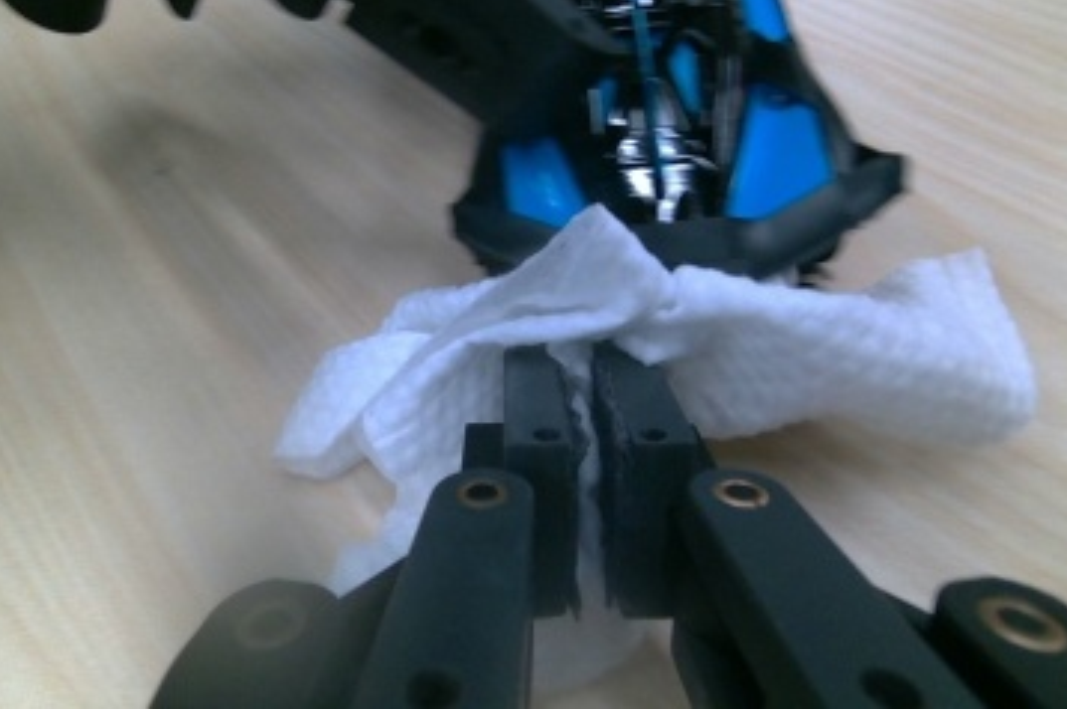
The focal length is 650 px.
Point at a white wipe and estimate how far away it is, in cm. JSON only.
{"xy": [898, 358], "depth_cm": 7.9}
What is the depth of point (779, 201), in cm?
9.9
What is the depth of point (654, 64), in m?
0.116
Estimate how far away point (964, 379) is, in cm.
8.1
